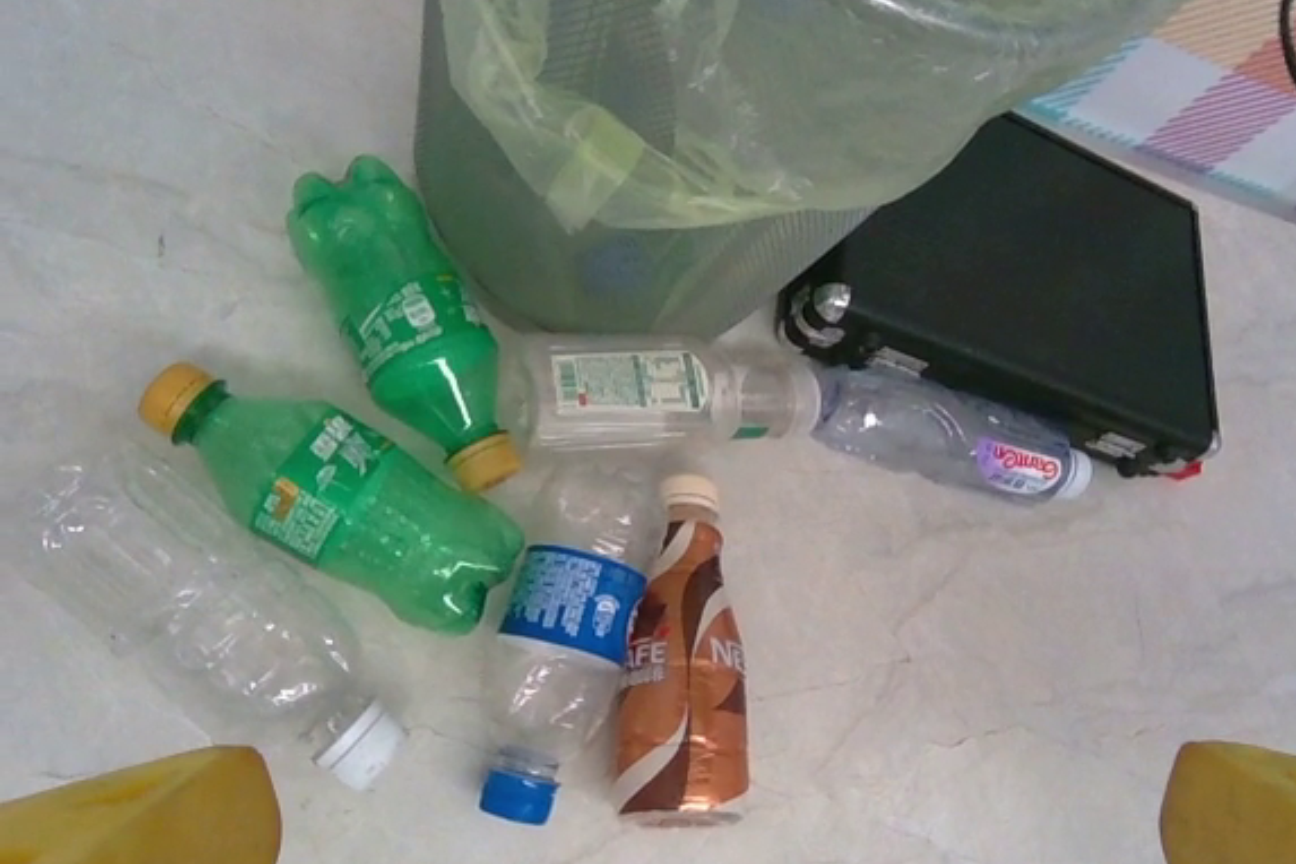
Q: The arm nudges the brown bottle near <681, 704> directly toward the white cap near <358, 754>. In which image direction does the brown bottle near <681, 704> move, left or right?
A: Left.
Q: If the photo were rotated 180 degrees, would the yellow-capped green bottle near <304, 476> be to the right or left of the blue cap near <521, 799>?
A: Right.
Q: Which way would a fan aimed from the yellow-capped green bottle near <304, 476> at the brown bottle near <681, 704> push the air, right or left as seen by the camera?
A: Right.
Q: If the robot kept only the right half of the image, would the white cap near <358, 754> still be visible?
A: No.
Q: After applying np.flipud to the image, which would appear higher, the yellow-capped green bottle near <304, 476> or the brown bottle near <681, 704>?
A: The brown bottle.
